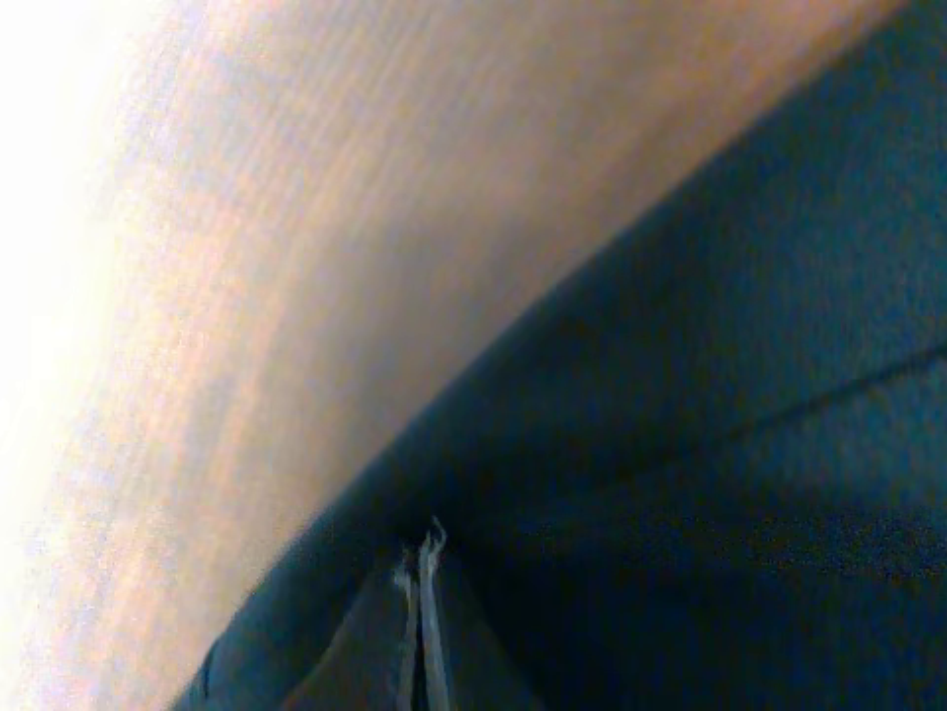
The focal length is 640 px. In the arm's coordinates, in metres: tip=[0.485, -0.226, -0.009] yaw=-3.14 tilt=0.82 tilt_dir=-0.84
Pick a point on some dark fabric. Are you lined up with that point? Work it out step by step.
Dark fabric: at (730, 467)
Spot straight below the gripper: (435, 584)
Error right in the image ≈ 0.040 m
Error up in the image ≈ 0.018 m
Image right, in the arm's axes = (cos(yaw), sin(yaw)) = (cos(-3.14), sin(-3.14)) = (-1.000, -0.002)
Image up, in the arm's axes = (-sin(yaw), cos(yaw)) = (0.002, -1.000)
Move = error right × image right + error up × image up = 0.040 × (-1.000, -0.002) + 0.018 × (0.002, -1.000) = (-0.040, -0.018) m
Target = tip + move = (0.485, -0.226) + (-0.040, -0.018) = (0.445, -0.244) m
Length of the move = √((-0.040)² + (-0.018)²) = 0.044 m
Lined up (within 0.02 m)? 0.044 ≥ 0.02, so no
